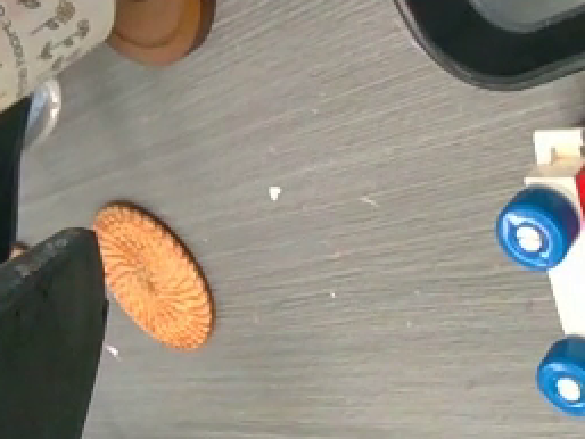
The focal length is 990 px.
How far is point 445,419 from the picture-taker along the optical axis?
526 millimetres

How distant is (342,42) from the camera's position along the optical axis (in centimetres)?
43.2

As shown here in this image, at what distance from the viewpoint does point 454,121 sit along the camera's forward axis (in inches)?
16.30

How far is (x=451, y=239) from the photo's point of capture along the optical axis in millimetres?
451

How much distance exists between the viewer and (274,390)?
2.058 ft

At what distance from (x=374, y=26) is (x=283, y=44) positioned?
59 mm

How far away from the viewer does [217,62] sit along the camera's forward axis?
19.61 inches

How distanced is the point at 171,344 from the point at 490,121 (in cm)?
33.8

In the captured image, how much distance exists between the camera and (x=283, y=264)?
550 millimetres

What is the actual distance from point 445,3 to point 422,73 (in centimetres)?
4.6

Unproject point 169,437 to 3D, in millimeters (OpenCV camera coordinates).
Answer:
(-89, 161, 766)

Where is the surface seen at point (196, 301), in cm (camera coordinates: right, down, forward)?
(-5.7, 4.9, 62.4)

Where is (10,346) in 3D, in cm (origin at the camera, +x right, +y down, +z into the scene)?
(-3.1, 1.4, 11.4)

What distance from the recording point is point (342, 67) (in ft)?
1.443

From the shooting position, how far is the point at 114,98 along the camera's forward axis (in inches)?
22.69

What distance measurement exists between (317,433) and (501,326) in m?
0.194
